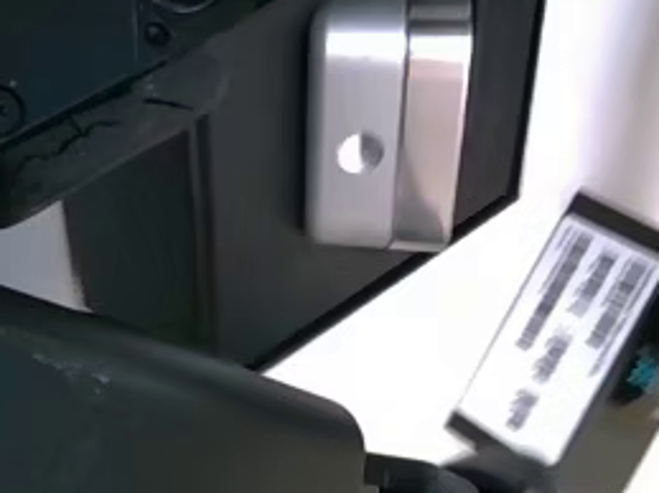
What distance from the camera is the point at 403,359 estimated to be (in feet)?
0.99

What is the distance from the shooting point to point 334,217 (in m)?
0.16

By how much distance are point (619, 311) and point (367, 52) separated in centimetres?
20.3

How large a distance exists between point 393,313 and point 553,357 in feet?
0.23

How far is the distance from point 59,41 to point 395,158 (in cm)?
8.1

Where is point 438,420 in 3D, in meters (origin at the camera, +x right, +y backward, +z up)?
(0.036, -0.336, -0.057)

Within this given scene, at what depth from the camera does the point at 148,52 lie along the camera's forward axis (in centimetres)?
8.6

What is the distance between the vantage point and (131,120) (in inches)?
3.45

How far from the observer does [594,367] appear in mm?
322

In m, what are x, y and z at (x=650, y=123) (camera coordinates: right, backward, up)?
(0.113, -0.356, 0.044)

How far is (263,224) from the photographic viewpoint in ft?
0.53

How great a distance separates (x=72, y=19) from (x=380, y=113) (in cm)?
7.5

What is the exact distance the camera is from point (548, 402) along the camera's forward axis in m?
0.33

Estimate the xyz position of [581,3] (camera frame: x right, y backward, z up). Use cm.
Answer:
(7.3, -28.7, 7.0)

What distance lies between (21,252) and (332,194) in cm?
5.8

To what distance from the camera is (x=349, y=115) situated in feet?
0.49

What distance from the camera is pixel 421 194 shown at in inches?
6.25

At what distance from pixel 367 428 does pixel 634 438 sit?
0.391ft
